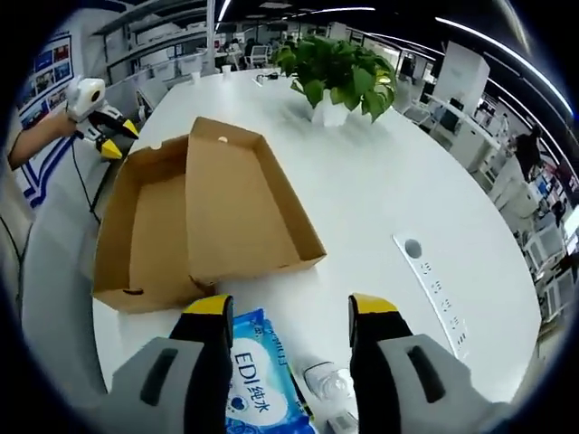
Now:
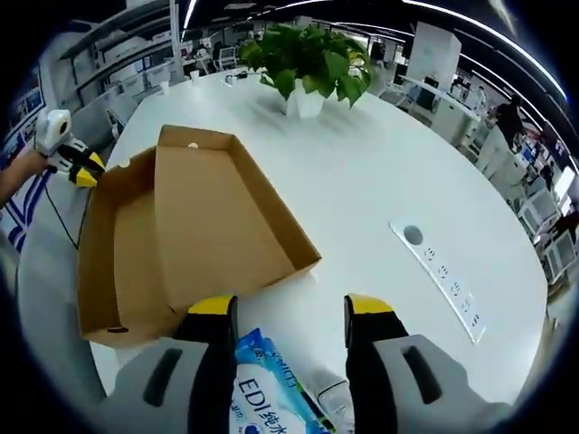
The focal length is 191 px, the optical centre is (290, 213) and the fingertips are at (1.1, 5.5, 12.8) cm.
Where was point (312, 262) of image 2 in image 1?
[317, 256]
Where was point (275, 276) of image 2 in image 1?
[283, 262]
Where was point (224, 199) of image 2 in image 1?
[247, 192]
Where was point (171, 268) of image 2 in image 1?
[196, 245]
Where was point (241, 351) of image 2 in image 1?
[241, 326]
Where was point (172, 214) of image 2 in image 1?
[202, 198]
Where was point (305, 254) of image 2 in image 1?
[312, 249]
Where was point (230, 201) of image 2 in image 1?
[252, 194]
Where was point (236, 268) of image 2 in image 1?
[251, 252]
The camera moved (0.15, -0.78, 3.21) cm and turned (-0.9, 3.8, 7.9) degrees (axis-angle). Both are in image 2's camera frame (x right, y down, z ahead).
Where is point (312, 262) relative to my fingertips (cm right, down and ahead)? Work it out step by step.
Same point in image 1: (317, 256)
Lens distortion: small
With the camera's turn undone = (317, 256) rotated by (0.9, -3.8, -7.9) degrees = (310, 249)
Disparity in y = 249 − 262 = -13 px
Pixels from centre = 249 − 213 = 36 px
Depth = (focal length × move down − pixels from centre × move ahead) / disparity = (191 × (-0.78) − 36 × 3.21) / (-13) = (-148.98 − 115.56) / (-13) = -264.54 / (-13) = 20.3 cm
Right of the camera = (x − centre x) × depth / focal length = (312 − 290) × 20.3 / 191 = 2.3 cm
Down from the camera = (y − centre y) × depth / focal length = (262 − 213) × 20.3 / 191 = 5.2 cm
From the fingertips = (right, down, depth) − fingertips = (2.3, 5.2, 20.3) − (1.1, 5.5, 12.8) = (1.2, -0.3, 7.5) cm
Would closing now pinch that exact spot? no
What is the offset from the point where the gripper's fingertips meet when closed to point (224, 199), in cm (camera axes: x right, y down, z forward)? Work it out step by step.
Same point in image 1: (247, 192)
Lens distortion: small
With the camera's turn undone = (247, 192) rotated by (0.9, -3.8, -7.9) degrees = (231, 196)
Disparity in x = 231 − 224 = 7 px, too small to triangulate
Depth by eye ≈ 26.0 cm
Right of the camera ≈ -9.3 cm
Down from the camera ≈ -2.0 cm
From the fingertips = (right, down, depth) − fingertips = (-9.3, -2.0, 26.0) − (1.1, 5.5, 12.8) = (-10.4, -7.5, 13.2) cm
Would closing now pinch that exact spot? no
